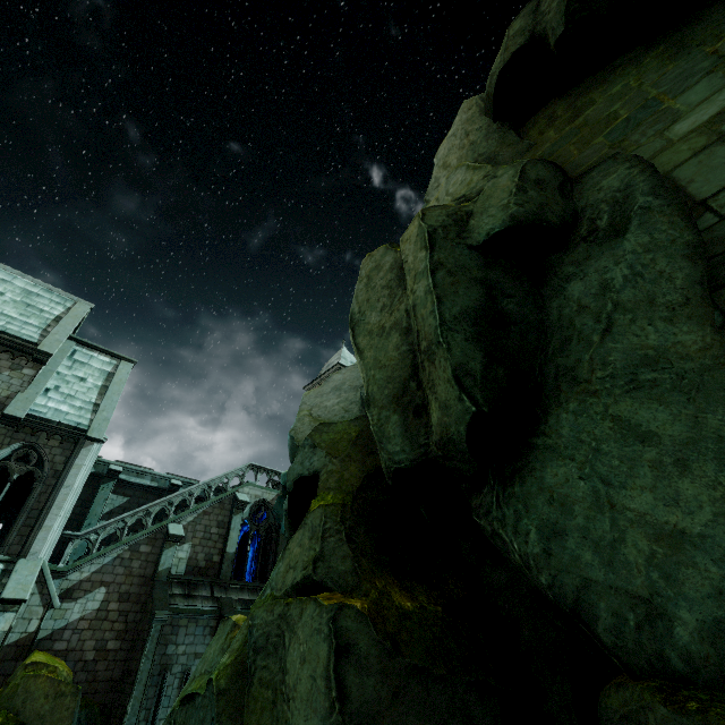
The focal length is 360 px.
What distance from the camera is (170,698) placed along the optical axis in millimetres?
14836

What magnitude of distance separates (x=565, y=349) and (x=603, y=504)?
199 centimetres

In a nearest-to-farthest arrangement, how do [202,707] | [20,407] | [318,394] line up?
[202,707], [318,394], [20,407]

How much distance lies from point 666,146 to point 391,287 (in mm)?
4771

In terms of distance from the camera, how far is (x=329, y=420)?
43.8ft

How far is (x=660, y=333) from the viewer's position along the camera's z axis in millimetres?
4258

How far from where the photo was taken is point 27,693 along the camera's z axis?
10719mm

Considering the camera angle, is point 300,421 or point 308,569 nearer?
point 308,569

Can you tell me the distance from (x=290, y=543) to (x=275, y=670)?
177 centimetres

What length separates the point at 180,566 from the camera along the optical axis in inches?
711

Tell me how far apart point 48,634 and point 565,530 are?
19671mm

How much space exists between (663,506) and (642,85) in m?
7.00

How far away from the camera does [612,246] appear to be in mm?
5117

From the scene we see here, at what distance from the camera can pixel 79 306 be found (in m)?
21.5

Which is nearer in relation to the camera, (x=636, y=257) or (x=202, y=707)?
(x=636, y=257)

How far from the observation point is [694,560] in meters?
3.19

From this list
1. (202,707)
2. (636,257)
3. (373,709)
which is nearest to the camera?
(373,709)

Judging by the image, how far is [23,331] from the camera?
17406 mm

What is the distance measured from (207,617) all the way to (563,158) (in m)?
21.8

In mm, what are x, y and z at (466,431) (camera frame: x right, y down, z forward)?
(1295, 856, 4527)

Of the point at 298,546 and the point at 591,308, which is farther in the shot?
the point at 298,546

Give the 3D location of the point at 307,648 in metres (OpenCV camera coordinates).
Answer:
(-0.72, 3.74, 4.73)

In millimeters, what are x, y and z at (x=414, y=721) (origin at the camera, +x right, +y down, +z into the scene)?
(571, 3972, 4016)
